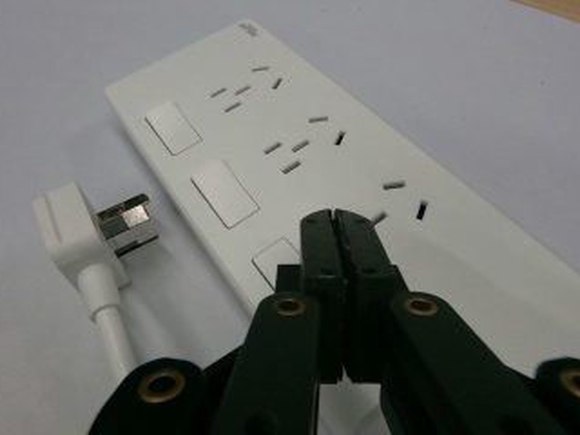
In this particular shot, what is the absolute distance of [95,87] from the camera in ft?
0.75

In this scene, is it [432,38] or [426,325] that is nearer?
[426,325]

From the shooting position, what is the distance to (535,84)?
0.19 metres

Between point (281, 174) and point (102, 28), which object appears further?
point (102, 28)

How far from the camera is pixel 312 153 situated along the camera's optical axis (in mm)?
152

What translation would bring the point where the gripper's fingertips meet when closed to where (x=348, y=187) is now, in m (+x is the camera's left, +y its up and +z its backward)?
(-0.010, 0.017, -0.029)

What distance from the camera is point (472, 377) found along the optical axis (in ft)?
0.17

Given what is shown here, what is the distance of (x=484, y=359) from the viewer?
0.06m

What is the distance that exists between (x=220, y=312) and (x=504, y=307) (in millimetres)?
96

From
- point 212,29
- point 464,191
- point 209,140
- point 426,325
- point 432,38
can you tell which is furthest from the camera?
point 212,29

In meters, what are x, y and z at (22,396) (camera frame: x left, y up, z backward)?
(0.094, -0.063, -0.140)

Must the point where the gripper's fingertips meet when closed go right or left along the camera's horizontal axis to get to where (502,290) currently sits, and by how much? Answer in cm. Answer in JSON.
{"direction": "right", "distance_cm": 5.2}

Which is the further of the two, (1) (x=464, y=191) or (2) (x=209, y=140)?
(2) (x=209, y=140)

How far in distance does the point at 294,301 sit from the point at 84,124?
19.4 centimetres

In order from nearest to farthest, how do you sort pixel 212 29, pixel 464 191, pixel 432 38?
pixel 464 191
pixel 432 38
pixel 212 29

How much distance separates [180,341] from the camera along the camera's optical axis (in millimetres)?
144

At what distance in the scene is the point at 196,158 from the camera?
15.7 centimetres

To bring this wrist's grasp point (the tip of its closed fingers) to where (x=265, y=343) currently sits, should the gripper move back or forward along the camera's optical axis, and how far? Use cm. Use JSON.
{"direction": "back", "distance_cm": 5.3}

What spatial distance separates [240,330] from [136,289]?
46 mm

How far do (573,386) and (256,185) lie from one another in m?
0.11

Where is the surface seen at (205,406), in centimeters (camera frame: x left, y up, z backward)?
(1.2, -2.6, -5.5)

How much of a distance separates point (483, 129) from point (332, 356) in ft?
0.49

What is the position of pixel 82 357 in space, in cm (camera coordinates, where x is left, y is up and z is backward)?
(7.6, -5.1, -14.5)

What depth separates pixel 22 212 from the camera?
0.607ft

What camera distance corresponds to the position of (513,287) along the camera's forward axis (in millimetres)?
115

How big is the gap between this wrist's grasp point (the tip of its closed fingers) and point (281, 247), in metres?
0.02
